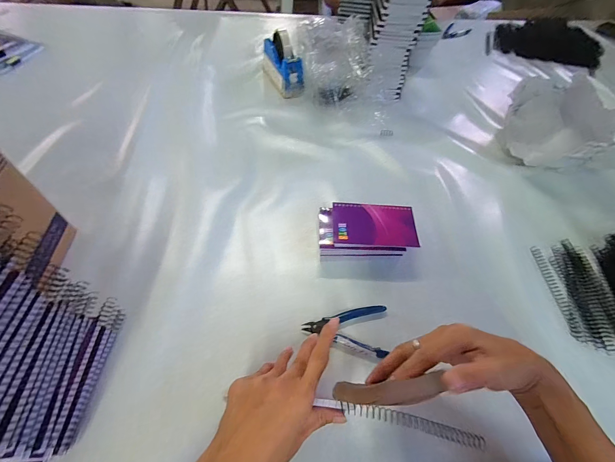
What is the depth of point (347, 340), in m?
0.39
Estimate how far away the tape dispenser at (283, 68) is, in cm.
72.9
